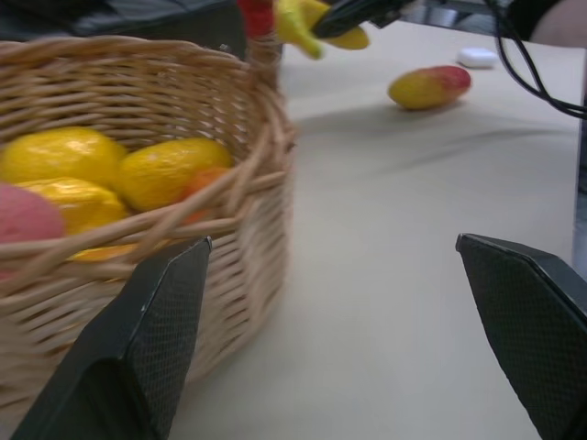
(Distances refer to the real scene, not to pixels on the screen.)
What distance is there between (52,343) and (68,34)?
0.757ft

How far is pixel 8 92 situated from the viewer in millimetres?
222

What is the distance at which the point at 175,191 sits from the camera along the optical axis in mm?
205

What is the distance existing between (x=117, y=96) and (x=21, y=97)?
5.7cm

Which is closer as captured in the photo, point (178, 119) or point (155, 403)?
point (155, 403)

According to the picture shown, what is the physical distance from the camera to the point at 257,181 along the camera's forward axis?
122 millimetres

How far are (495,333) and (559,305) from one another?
0.94 inches

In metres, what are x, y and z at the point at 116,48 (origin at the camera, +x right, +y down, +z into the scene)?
(-0.106, -0.104, 0.213)

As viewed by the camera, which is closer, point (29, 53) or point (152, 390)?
point (152, 390)

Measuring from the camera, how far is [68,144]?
0.201m

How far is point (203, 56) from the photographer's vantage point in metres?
0.204

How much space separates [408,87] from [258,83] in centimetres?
27.1

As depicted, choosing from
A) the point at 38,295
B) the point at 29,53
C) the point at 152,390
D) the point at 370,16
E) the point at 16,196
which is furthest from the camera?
the point at 370,16

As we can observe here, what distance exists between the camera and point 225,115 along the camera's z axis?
0.225m

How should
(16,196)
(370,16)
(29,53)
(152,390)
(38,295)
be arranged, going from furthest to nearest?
(370,16), (29,53), (16,196), (38,295), (152,390)

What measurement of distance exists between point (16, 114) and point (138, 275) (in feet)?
0.742

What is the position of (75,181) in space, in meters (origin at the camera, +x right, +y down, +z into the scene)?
(-0.115, -0.021, 0.190)

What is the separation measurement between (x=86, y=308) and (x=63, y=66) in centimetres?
18.8

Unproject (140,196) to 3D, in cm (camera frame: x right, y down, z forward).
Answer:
(-8.7, -1.5, 20.6)

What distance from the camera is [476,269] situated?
9.3 cm

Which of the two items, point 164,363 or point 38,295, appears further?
point 38,295

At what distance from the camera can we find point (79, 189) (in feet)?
0.607

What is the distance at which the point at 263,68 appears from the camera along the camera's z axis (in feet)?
0.529
